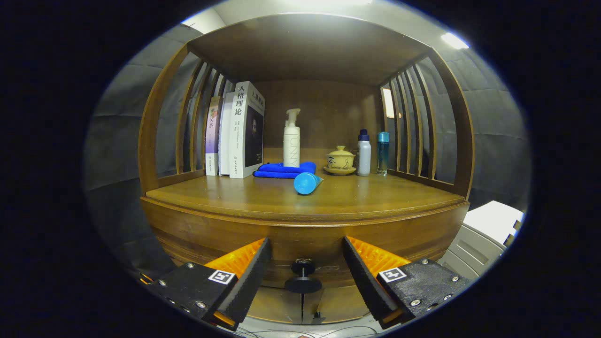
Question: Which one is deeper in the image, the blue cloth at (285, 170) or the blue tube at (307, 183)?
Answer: blue cloth

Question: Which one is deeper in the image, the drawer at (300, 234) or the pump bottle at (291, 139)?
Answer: pump bottle

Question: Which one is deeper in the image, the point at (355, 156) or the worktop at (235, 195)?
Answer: point at (355, 156)

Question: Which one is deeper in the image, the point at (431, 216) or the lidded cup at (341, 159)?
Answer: lidded cup at (341, 159)

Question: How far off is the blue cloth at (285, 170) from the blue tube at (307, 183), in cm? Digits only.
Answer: 14.0

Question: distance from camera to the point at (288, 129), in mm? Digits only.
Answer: 372

